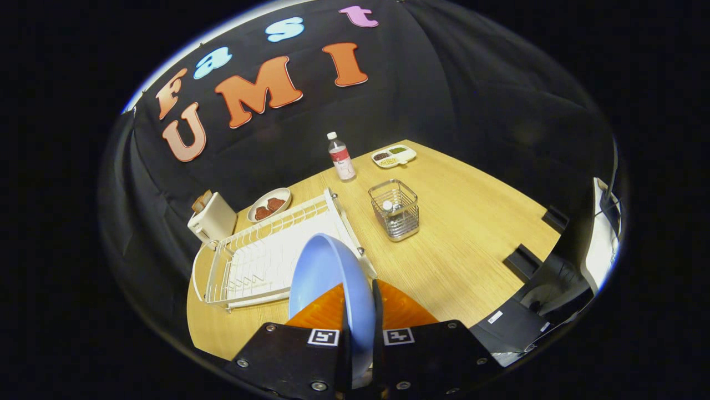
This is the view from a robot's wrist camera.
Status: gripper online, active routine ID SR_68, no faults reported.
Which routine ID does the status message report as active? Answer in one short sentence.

The active routine ID is SR_68.

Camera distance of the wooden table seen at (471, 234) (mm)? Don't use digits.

Two hundred ninety-nine millimetres.

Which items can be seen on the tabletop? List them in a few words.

Bottle, wire basket, divided tray, dish rack, toaster, bowl of food

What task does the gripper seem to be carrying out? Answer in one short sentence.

It seems to be handling a blue dish at the white dish rack.

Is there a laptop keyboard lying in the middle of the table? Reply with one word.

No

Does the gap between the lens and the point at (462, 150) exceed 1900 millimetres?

No.

